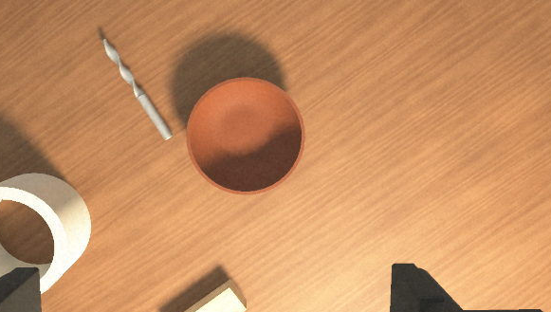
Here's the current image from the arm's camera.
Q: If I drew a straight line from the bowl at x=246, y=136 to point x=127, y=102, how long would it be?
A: 10.9cm
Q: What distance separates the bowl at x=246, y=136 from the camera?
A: 36.1cm
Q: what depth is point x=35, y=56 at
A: 34.0cm
